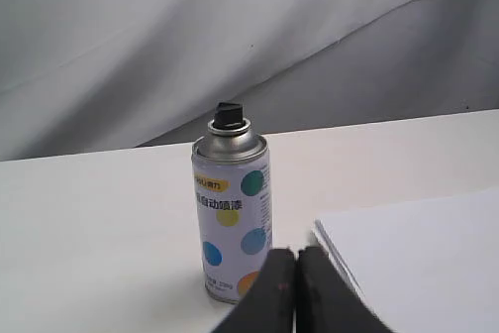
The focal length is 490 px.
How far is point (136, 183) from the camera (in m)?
0.595
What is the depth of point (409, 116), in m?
1.100
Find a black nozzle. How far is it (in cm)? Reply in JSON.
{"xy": [229, 115], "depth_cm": 35.2}
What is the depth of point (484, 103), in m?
1.142
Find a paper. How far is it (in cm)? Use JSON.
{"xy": [490, 278], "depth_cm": 42.0}
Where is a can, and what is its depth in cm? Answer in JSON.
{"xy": [231, 157], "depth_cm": 34.7}
